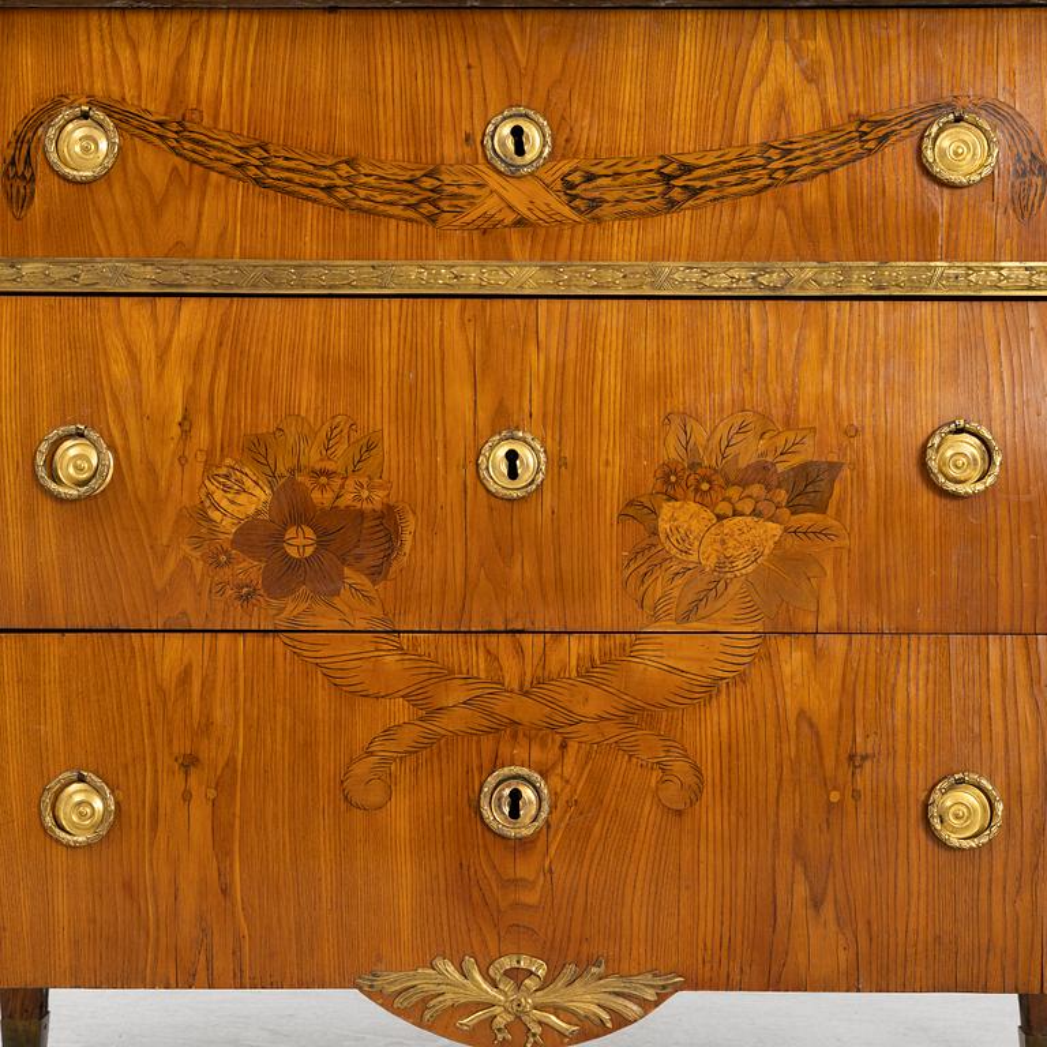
Query: Work out how long the middle drawer near (597, 428) is.
Result: About 0.74m
Query: From where this photo was taken, how far away is the middle drawer near (597, 428)?
Result: About 1.47m
